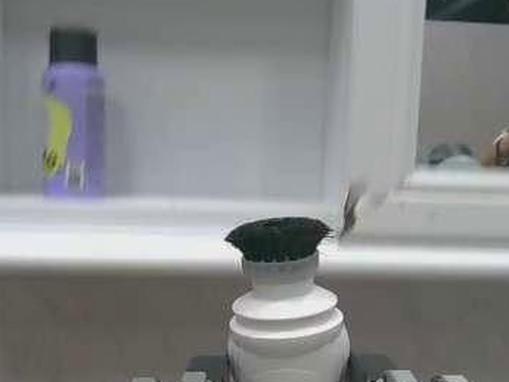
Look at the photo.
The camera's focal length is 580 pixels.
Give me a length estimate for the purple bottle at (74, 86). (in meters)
About 0.119 meters.
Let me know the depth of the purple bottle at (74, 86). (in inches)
About 15.9 inches.
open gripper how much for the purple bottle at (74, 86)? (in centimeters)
About 3.9 centimeters.
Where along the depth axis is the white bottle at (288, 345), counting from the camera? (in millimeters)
About 197 millimeters.
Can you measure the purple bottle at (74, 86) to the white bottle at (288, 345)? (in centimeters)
About 28.7 centimeters.
